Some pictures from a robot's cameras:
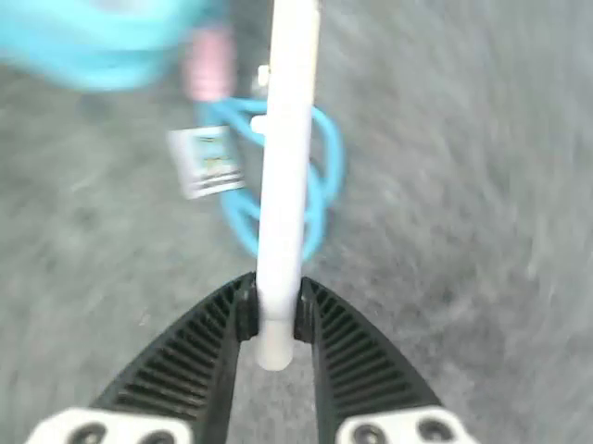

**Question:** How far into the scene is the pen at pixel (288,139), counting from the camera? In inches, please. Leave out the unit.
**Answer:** 4.7

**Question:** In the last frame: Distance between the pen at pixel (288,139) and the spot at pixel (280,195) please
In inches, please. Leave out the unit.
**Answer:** 0.6

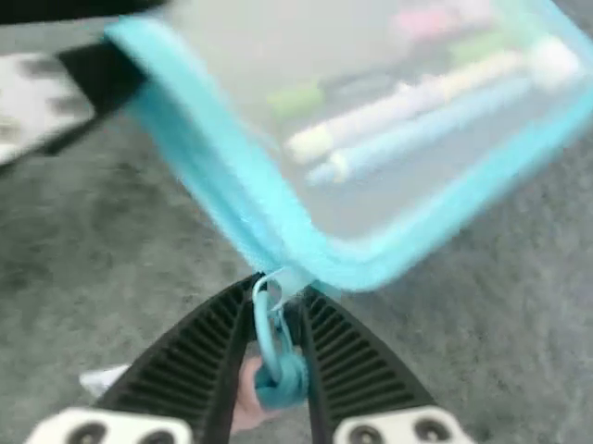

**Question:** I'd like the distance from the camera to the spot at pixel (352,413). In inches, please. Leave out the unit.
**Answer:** 3.2

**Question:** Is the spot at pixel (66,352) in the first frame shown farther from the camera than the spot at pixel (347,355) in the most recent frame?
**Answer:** Yes

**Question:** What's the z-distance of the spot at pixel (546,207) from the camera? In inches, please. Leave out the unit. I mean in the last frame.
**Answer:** 10.6

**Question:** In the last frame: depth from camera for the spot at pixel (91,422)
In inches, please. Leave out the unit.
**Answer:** 2.7

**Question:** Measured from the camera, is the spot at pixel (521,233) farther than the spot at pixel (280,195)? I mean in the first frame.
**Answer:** Yes

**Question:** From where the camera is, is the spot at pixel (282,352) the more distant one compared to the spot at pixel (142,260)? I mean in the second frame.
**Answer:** No

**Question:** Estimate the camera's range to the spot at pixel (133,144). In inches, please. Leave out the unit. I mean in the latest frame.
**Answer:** 8.8

